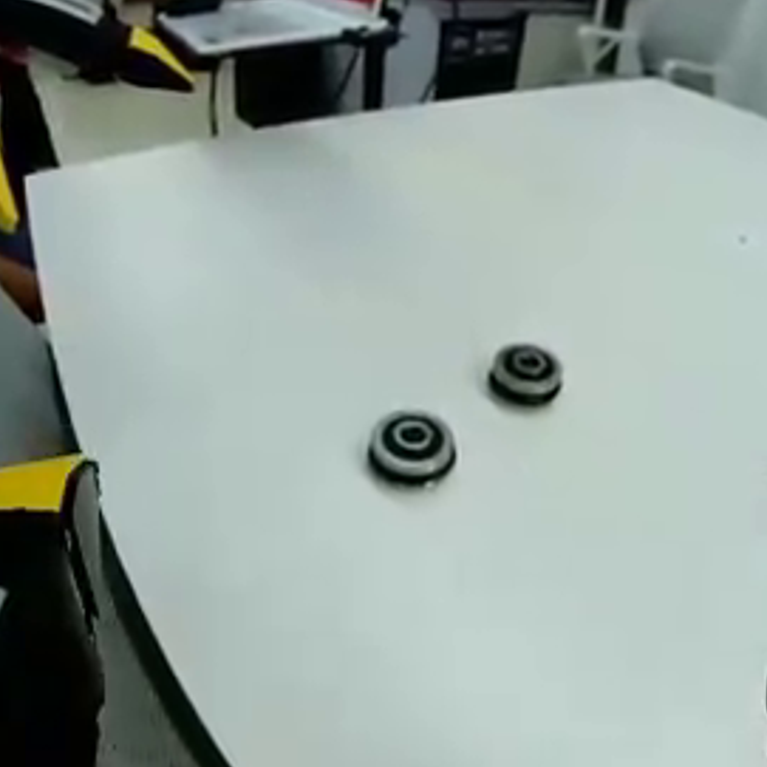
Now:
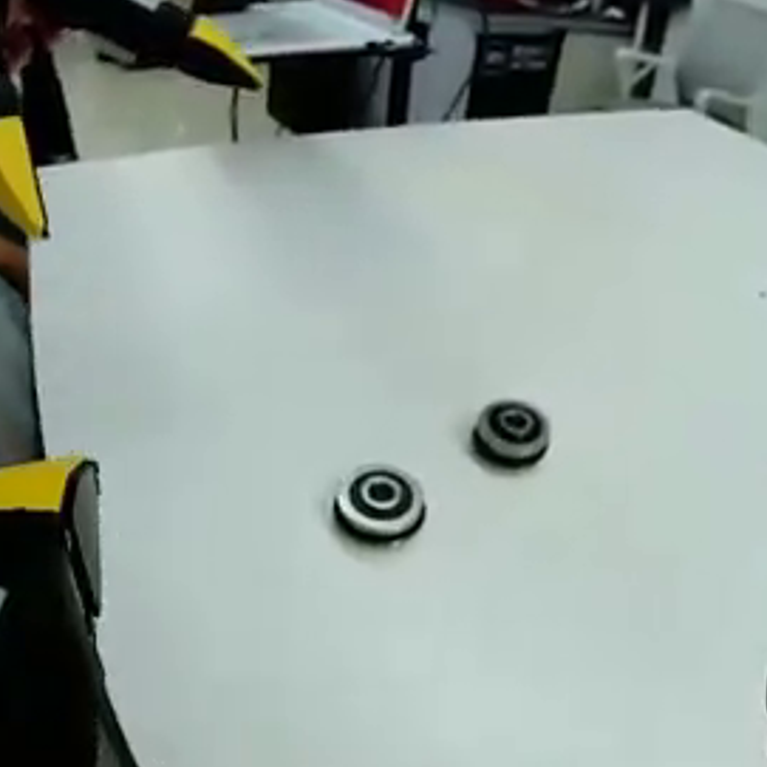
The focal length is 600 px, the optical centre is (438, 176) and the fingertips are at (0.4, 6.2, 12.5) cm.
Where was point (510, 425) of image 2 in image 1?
[525, 366]
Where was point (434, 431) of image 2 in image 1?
[453, 376]
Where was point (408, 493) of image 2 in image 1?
[438, 435]
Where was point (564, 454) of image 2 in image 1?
[576, 392]
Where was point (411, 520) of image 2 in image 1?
[443, 460]
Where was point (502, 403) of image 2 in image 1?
[514, 346]
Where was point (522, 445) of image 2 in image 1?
[537, 383]
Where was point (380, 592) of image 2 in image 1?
[418, 538]
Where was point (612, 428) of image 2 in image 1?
[619, 367]
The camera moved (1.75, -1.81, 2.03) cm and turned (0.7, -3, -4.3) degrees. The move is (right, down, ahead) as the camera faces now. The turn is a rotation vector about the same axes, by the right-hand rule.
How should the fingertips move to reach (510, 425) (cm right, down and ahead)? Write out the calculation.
In image 1: (525, 366)
Lens distortion: too large to triangulate
Depth ≈ 31.0 cm
Right of the camera ≈ 4.0 cm
Down from the camera ≈ 13.8 cm
Offset = (right, down, depth) - fingertips = (4.0, 13.8, 31.0) - (0.4, 6.2, 12.5) = (3.6, 7.6, 18.5) cm
Is that point where the fingertips would close? no
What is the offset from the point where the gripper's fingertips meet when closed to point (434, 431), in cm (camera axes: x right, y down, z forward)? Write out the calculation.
In image 1: (453, 376)
Lens distortion: too large to triangulate
Depth ≈ 32.2 cm
Right of the camera ≈ -0.2 cm
Down from the camera ≈ 14.6 cm
Offset = (right, down, depth) - fingertips = (-0.2, 14.6, 32.2) - (0.4, 6.2, 12.5) = (-0.6, 8.4, 19.7) cm
Is that point where the fingertips would close? no
